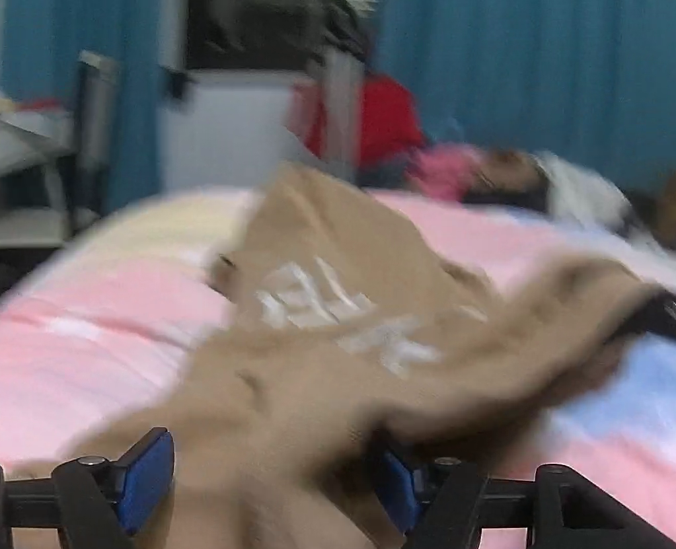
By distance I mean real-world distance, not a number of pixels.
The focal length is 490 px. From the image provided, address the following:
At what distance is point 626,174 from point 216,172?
1588 mm

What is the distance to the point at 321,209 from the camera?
0.395 m

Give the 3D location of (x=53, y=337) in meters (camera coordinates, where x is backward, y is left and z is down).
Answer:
(-0.333, 0.218, 0.046)

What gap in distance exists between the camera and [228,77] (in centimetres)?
166.6

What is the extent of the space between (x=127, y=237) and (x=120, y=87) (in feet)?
4.311

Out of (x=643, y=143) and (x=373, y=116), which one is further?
(x=643, y=143)

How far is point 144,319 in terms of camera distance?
36.5cm

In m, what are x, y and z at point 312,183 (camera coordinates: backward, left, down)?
(-0.410, 0.021, -0.076)

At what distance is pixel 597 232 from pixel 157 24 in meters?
1.507

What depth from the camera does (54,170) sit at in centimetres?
155.3

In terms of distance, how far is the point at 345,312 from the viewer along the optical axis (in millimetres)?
316

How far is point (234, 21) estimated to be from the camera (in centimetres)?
172.6

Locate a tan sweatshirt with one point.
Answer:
(332, 335)

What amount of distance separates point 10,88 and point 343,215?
72.79 inches

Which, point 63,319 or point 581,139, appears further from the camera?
point 581,139

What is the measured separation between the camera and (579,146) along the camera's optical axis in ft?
5.437

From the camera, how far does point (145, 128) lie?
5.276ft

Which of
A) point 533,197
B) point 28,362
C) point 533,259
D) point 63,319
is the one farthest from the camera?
point 533,197
